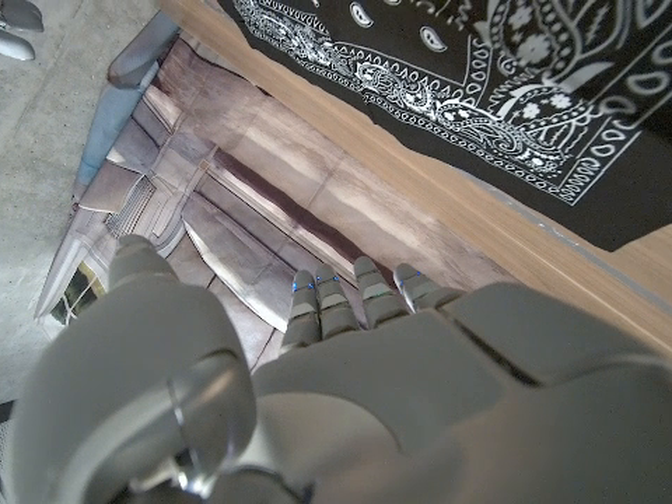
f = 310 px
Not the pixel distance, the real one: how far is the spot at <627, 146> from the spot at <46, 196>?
The Euclidean distance from the spot at <627, 146> to the spot at <46, 196> measures 1.205 meters.
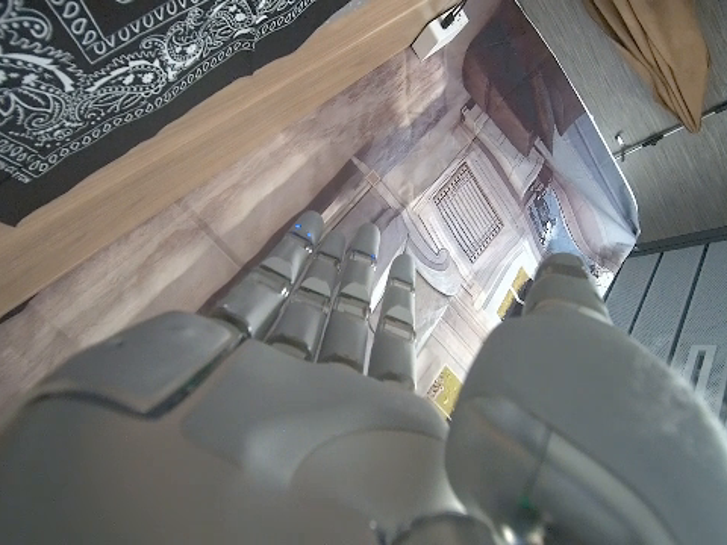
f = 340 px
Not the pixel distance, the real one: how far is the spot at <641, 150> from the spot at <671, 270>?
The Euclidean distance from the spot at <641, 150> to the spot at <671, 270> measures 0.612 meters.
